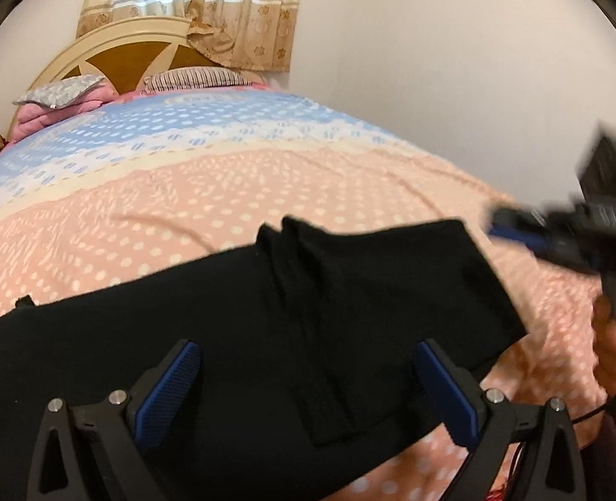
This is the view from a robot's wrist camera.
[request] Can you tell how far point (123, 190) is from the camera? [cm] Answer in a sentence.
[reply] From the lens, point (123, 190) is about 23.8cm away.
[request] Need depth of point (163, 211) from the camera. [cm] Answer in a sentence.
[reply] Point (163, 211) has a depth from the camera of 19.5cm.
[request] depth from camera for point (225, 119)
[cm] Answer in a sentence.
[reply] The range from the camera to point (225, 119) is 51.5cm.
[request] How much distance separates the camera from point (434, 138)? [cm] Answer in a sentence.
[reply] From the look of it, point (434, 138) is 120.5cm from the camera.
[request] Could you estimate how far point (162, 196) is from the camera? [cm] Answer in a sentence.
[reply] The range from the camera to point (162, 196) is 22.5cm.
[request] I want to know how far point (518, 257) is from the camera. [cm] Answer in a sentence.
[reply] Along the camera's viewing axis, point (518, 257) is 28.3cm out.
[request] In this picture, how far from the camera is point (156, 287)? [cm] Answer in a sentence.
[reply] From the look of it, point (156, 287) is 12.3cm from the camera.
